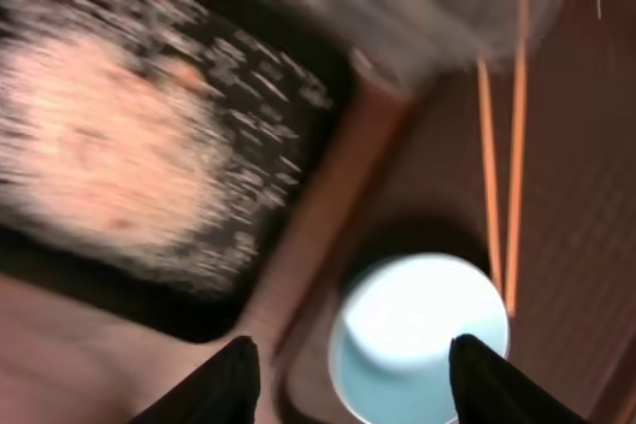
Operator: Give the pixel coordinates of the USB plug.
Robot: not found
Operator: Give the pixel coordinates of the bowl.
Robot: (414, 325)
